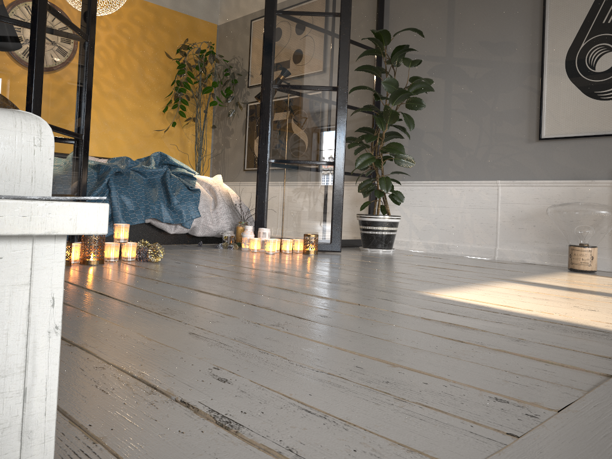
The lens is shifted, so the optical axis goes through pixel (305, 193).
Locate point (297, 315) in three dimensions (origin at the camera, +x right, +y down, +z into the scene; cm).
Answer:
(-2, 37, 160)

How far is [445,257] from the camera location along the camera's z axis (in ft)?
13.1

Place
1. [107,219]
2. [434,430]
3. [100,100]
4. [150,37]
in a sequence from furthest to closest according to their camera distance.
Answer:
1. [150,37]
2. [100,100]
3. [434,430]
4. [107,219]

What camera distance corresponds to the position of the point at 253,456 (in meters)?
0.69

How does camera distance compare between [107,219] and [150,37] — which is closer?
[107,219]

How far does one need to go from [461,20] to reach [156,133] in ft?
11.9

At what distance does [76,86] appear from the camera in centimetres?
282

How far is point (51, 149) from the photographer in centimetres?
42

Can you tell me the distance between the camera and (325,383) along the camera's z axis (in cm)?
98

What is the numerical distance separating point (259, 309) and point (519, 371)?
0.80 m

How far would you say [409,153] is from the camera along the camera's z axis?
4.63 meters

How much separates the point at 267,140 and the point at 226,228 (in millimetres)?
754

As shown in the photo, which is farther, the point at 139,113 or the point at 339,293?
the point at 139,113

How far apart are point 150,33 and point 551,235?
189 inches

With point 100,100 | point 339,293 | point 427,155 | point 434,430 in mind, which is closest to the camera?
point 434,430

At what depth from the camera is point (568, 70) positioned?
3691 mm

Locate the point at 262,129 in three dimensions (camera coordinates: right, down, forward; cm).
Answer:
(-32, -47, 390)

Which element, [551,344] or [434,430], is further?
[551,344]

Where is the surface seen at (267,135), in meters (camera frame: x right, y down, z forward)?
(-0.28, -0.42, 3.89)

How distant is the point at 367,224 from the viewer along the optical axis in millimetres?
4137

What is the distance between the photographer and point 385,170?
189 inches

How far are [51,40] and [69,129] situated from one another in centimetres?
46

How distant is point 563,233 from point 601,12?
60.0 inches
